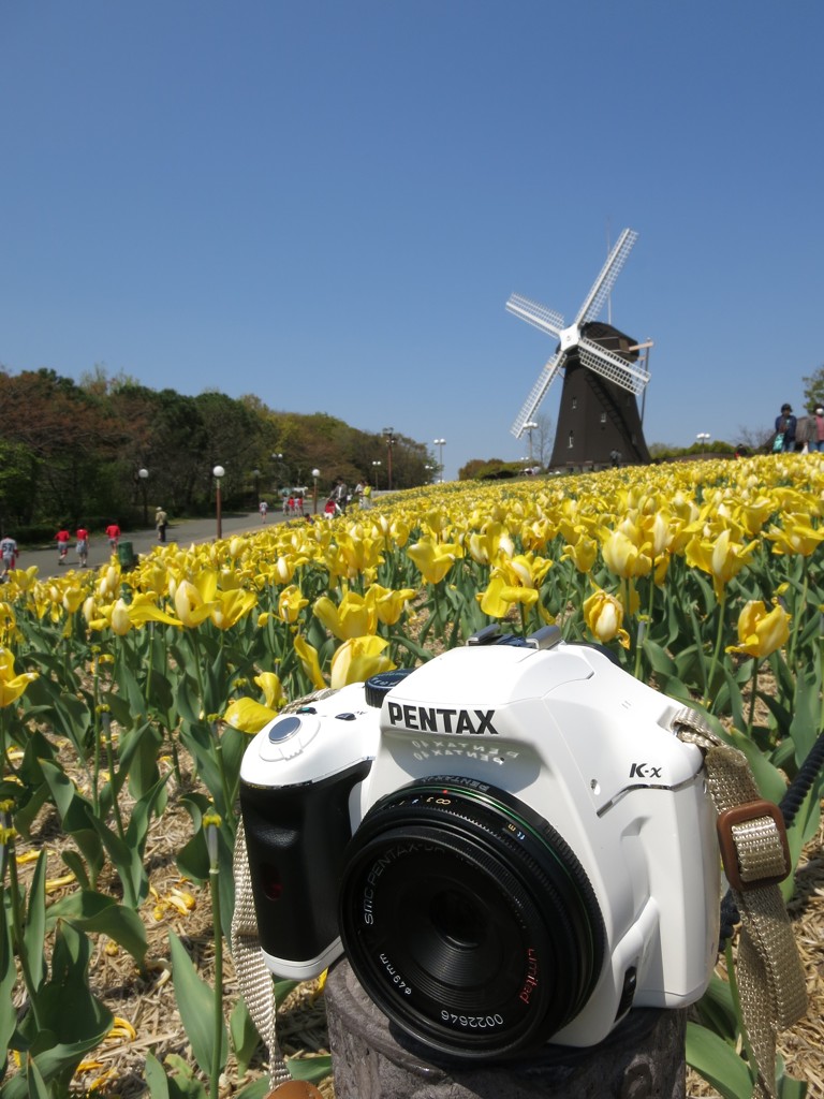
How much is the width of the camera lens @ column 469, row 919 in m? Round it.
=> 0.07 meters
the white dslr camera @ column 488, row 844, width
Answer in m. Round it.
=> 0.11 meters
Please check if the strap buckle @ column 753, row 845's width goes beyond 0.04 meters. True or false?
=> false
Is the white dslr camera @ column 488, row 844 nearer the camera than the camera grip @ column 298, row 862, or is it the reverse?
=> the white dslr camera
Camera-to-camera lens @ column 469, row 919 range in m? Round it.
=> 0.23 meters
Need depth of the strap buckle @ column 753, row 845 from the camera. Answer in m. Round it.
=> 0.22 meters
